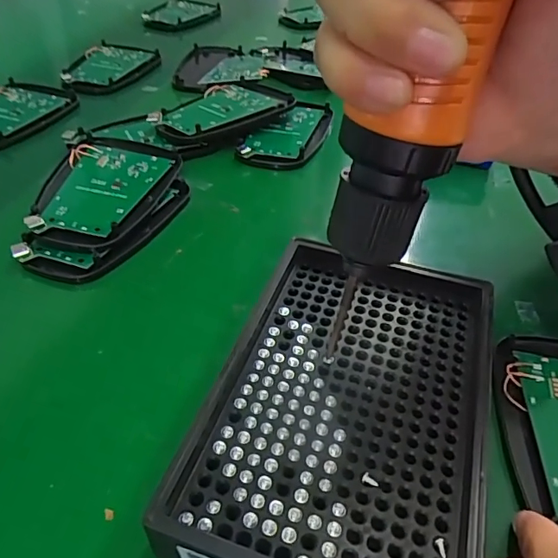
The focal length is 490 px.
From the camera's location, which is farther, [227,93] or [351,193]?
[227,93]

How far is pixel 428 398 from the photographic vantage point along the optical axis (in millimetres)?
179

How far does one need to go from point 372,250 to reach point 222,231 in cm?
13.7

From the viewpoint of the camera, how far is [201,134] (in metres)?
0.320

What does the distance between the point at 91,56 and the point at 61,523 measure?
0.411 metres

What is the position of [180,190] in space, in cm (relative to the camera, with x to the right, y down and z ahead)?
(-5.7, -5.2, 28.9)

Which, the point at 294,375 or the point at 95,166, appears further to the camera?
the point at 95,166

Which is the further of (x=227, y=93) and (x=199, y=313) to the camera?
(x=227, y=93)

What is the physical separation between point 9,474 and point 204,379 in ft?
0.241

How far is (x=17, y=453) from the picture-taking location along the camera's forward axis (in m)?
0.173

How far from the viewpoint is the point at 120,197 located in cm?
26.8

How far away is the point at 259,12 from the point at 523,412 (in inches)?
25.81

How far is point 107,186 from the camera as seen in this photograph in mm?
274

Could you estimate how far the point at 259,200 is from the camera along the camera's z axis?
292mm

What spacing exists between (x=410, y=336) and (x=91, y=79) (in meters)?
0.348

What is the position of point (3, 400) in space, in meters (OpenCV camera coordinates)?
(-0.106, 0.047, 0.189)

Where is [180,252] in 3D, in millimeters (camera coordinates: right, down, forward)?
(-51, -14, 256)

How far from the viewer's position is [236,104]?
0.351 m

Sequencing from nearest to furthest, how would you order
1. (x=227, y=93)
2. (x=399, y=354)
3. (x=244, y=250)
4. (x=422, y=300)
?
(x=399, y=354), (x=422, y=300), (x=244, y=250), (x=227, y=93)

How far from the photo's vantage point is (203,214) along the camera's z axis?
28.1cm

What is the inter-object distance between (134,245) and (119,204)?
27 mm

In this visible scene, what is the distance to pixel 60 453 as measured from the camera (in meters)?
0.173

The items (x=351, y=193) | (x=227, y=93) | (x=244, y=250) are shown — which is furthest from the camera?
(x=227, y=93)
